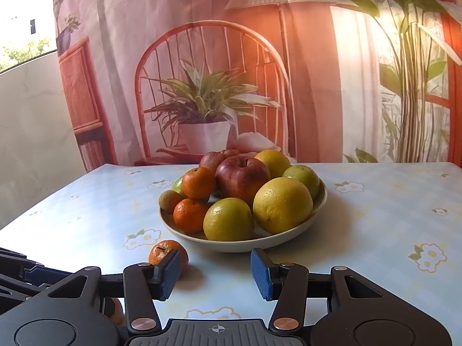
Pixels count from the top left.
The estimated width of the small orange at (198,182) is 3.7 cm.
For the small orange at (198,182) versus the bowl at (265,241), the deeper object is the small orange.
